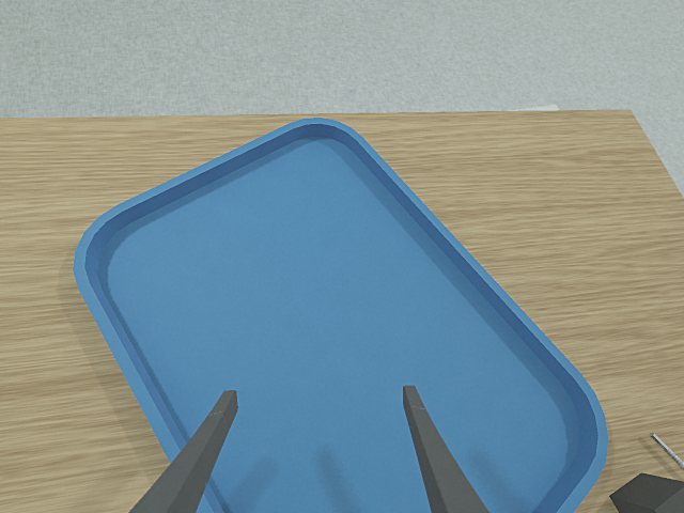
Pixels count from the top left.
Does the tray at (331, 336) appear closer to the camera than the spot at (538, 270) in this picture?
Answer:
yes
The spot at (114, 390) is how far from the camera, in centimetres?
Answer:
about 17.9 cm
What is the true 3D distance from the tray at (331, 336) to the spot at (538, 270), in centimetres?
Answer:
about 15.2 cm
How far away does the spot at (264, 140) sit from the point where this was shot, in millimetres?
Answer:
about 234 mm
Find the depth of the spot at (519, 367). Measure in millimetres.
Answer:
about 206 mm
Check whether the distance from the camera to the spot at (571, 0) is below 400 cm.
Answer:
yes
